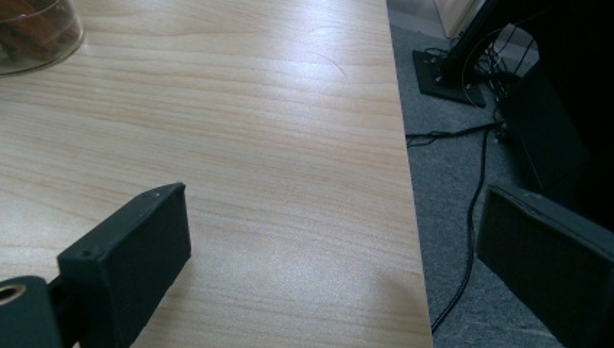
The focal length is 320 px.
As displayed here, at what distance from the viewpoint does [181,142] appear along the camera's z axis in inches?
5.05

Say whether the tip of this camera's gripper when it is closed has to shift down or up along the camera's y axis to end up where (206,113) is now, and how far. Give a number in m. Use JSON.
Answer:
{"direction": "up", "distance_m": 0.033}

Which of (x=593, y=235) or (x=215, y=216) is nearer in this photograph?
(x=593, y=235)

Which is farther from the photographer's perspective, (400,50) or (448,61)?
(400,50)

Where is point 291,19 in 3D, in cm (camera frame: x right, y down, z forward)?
(-0.9, -9.8, 19.9)

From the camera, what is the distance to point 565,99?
902 millimetres

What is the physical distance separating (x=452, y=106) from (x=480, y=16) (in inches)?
12.73

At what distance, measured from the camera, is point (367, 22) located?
0.22 metres

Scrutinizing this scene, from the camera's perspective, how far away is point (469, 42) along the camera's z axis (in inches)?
45.94

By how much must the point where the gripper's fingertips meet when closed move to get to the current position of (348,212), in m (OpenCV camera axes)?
(0.008, 0.009, 0.012)

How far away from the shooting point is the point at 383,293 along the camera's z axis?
0.11 metres

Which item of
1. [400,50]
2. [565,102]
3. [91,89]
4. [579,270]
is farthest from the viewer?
[400,50]

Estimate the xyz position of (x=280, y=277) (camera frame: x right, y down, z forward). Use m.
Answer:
(-0.009, 0.035, 0.105)

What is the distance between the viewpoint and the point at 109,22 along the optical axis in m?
0.16

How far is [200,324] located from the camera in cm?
9.3

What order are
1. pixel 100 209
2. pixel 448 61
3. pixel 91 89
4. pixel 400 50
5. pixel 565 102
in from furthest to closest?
1. pixel 400 50
2. pixel 448 61
3. pixel 565 102
4. pixel 91 89
5. pixel 100 209

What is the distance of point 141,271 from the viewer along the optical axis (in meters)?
0.07

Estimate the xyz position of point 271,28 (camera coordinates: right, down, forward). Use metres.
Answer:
(-0.021, -0.087, 0.189)

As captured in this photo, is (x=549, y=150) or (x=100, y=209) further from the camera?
(x=549, y=150)

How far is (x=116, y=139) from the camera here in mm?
123

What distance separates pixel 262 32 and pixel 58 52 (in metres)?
0.10

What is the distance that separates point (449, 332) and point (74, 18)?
2.835 ft

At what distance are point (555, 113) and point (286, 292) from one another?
113.2 centimetres

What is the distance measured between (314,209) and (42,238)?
9.0 cm

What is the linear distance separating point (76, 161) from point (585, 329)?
0.15 m

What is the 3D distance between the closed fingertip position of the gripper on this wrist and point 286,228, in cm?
2.1

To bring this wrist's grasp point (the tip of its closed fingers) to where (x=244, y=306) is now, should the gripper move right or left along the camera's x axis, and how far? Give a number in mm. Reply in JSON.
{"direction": "left", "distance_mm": 28}
